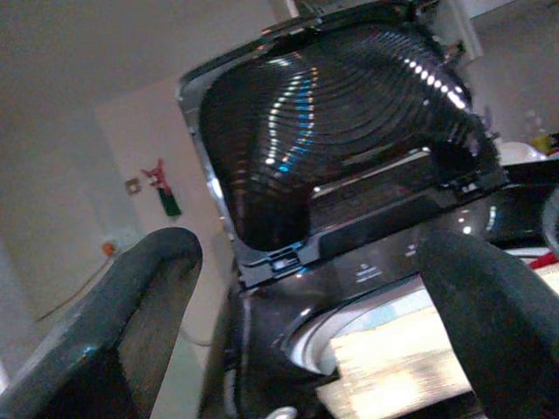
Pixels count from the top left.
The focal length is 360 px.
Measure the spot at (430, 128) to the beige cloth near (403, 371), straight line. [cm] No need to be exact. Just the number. 47
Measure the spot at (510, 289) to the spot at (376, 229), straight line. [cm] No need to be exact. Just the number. 55
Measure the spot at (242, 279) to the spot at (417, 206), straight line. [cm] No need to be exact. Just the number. 32
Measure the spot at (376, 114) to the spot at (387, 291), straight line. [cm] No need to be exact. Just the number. 30
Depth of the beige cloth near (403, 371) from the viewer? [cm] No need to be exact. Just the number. 24
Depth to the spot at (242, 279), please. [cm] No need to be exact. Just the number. 60
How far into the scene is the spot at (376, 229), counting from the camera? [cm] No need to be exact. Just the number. 61
